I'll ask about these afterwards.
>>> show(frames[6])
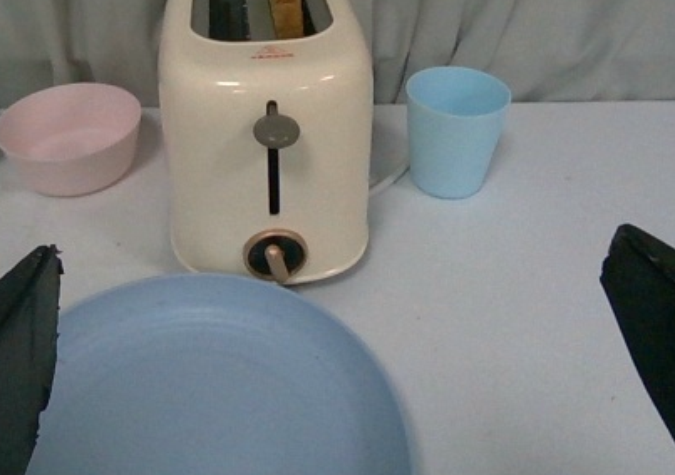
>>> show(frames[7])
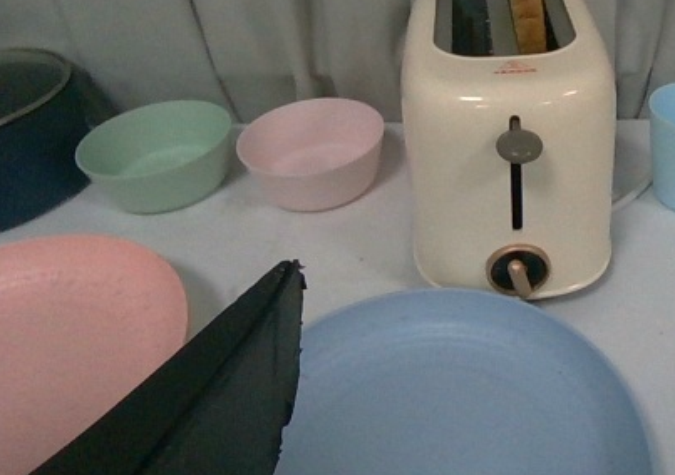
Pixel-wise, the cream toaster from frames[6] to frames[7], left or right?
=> right
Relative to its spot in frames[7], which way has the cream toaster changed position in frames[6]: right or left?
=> left
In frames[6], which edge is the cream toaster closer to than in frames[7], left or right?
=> left
